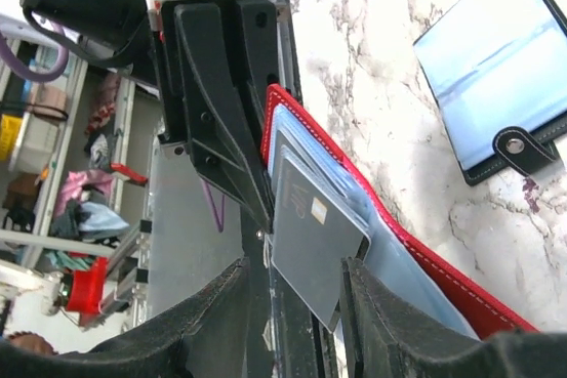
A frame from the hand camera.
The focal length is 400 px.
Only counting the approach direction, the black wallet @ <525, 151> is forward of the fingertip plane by 4.1 inches.
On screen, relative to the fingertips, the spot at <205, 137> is higher.
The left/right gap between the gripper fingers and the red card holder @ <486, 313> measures 2.6 inches to the right.
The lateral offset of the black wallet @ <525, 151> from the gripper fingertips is 5.3 inches to the right.
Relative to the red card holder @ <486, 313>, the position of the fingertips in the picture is higher.
